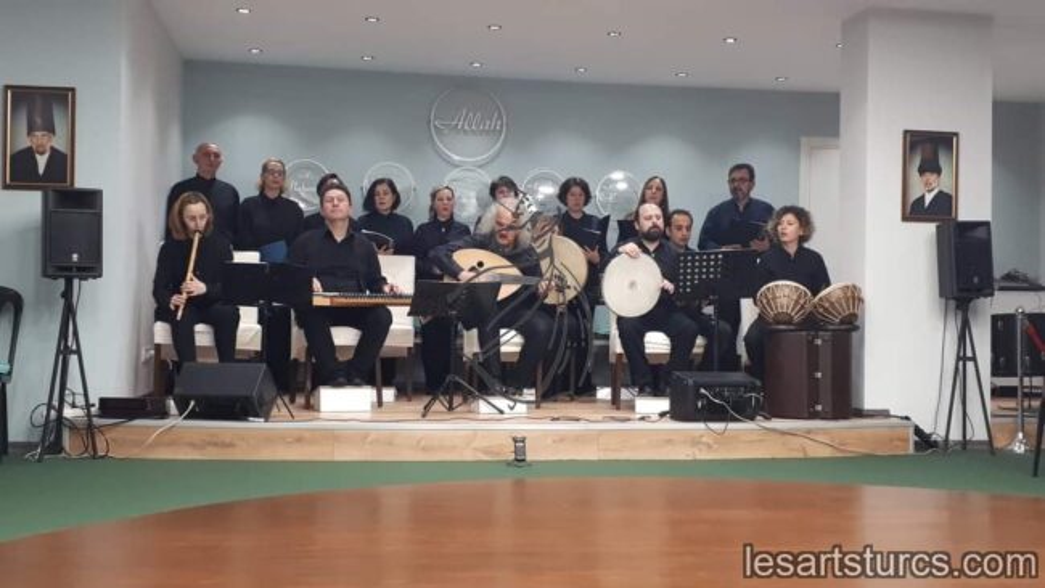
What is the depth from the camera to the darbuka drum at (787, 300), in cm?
659.0
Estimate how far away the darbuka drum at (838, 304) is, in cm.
662.5
